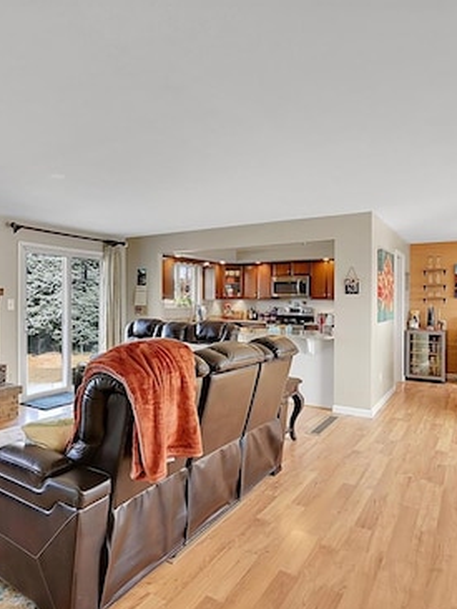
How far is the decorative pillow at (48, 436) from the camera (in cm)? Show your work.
Opposite edges: (22, 431), (74, 426)
True span ≈ 25.1 cm
Span in pixels = √((74 − 22)² + (431 − 426)²) = 52 px
Focal length ≈ 440 px
Depth = focal length × true span / span in pixels = 440 × 25.1 / 52 = 212.4 cm
